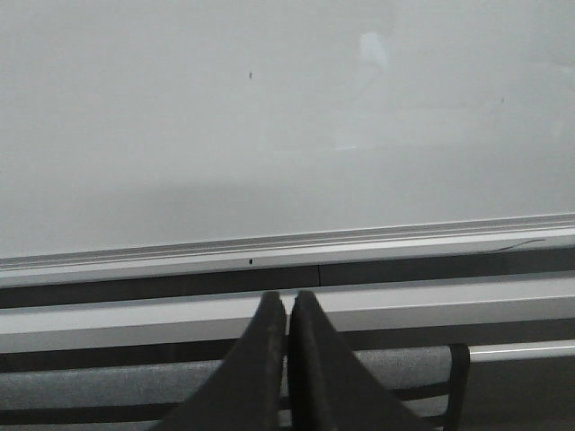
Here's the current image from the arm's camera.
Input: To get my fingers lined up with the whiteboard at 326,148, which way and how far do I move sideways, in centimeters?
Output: Right 1.8cm.
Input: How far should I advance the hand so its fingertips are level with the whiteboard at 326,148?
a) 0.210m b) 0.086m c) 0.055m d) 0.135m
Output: b)
